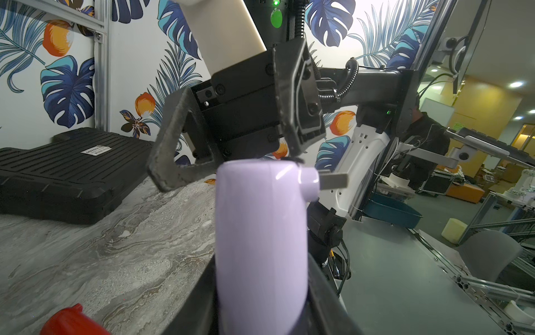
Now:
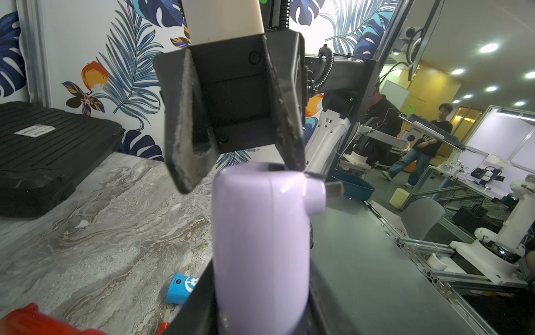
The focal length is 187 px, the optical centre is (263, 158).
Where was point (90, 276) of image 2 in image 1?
[127, 285]
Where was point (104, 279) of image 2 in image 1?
[139, 289]
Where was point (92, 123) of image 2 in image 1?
[140, 144]
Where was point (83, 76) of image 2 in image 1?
[136, 105]
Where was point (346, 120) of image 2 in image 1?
[384, 134]
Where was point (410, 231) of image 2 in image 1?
[474, 270]
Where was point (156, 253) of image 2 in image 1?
[187, 268]
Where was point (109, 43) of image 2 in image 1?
[158, 77]
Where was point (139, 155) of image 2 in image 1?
hidden
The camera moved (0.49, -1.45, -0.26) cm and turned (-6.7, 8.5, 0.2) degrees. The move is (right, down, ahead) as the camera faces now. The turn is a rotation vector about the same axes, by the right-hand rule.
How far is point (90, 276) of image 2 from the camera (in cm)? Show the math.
Same point in image 1: (127, 285)
Lens distortion: small, but non-square pixels can throw off triangulation
Estimated depth ≈ 30.4 cm
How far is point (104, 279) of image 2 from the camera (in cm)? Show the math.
Same point in image 1: (139, 289)
Lens distortion: small, but non-square pixels can throw off triangulation
Estimated depth ≈ 30.7 cm
